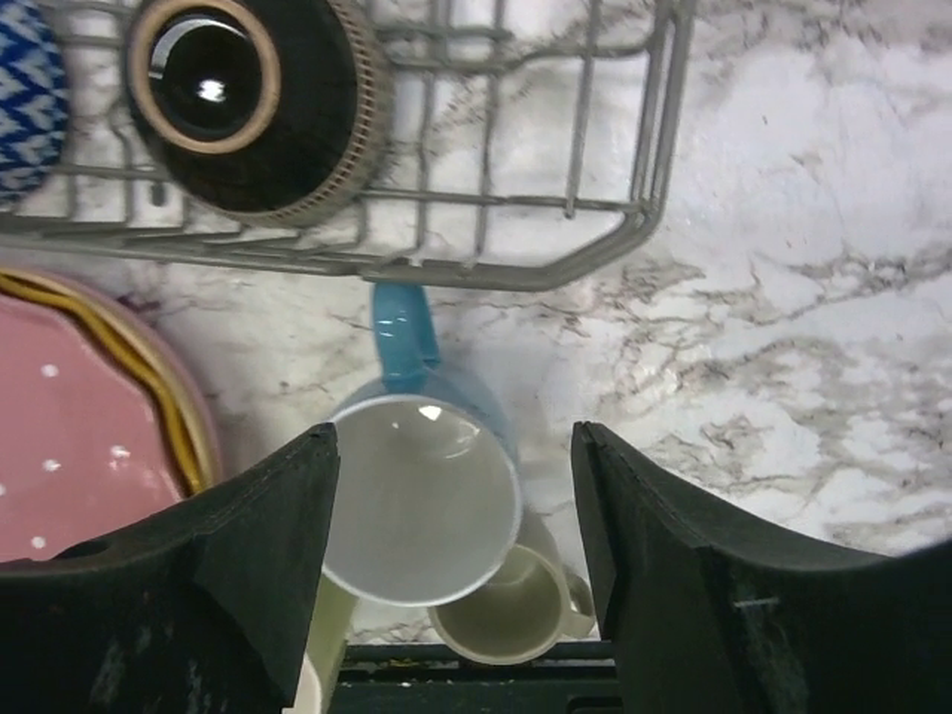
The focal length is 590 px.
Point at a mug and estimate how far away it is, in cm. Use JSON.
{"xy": [435, 435], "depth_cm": 28.2}
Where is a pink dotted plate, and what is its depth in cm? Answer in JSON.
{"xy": [87, 469], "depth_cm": 26.9}
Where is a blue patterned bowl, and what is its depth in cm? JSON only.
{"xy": [34, 107], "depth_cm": 25.5}
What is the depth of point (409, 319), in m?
0.206
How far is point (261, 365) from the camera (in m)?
0.304
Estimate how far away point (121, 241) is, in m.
0.291
